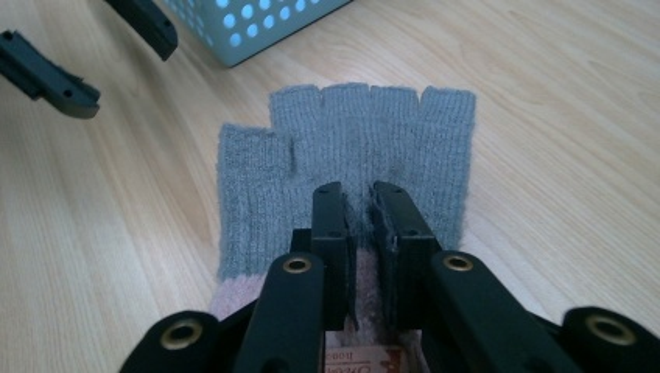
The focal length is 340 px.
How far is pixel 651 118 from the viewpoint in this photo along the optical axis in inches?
8.76

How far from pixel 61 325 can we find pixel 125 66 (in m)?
0.200

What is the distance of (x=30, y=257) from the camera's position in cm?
19.9

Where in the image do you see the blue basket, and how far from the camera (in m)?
[248, 24], 0.247 m

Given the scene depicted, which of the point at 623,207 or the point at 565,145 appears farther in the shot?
the point at 565,145

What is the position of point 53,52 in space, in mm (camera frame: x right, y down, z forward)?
(-238, -116, 290)

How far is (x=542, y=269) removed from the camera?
180 mm

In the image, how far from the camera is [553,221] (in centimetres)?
19.2

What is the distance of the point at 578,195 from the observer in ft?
0.655

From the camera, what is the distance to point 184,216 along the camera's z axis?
20.6 centimetres

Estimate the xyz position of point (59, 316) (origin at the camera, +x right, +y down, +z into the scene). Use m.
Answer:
(-0.145, 0.070, 0.181)

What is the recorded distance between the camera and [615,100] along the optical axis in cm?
23.1

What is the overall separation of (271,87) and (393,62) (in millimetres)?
95

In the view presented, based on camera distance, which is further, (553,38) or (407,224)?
(553,38)

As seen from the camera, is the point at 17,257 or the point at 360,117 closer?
the point at 360,117

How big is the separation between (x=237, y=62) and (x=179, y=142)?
8.0 centimetres

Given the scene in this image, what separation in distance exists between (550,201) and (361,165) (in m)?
0.134

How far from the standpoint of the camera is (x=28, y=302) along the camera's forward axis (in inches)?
7.30
